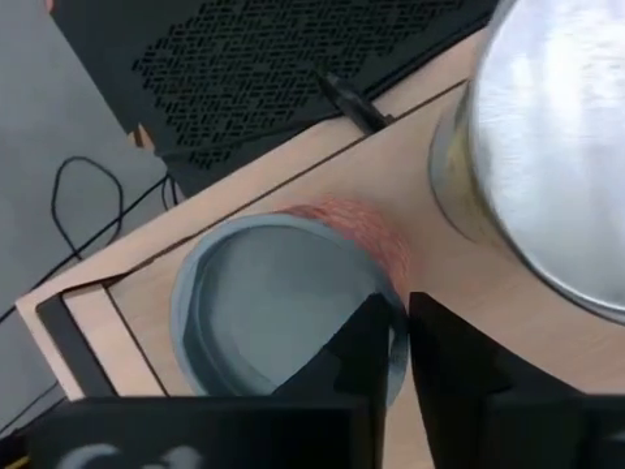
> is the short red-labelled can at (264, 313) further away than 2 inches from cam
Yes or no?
Yes
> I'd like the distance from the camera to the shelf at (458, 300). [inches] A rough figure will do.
Around 6 inches
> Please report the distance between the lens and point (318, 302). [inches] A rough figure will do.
Around 5 inches
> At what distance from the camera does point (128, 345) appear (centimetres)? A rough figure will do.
Around 18 centimetres
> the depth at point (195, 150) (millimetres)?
Around 602 millimetres
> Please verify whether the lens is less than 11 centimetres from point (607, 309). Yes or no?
Yes
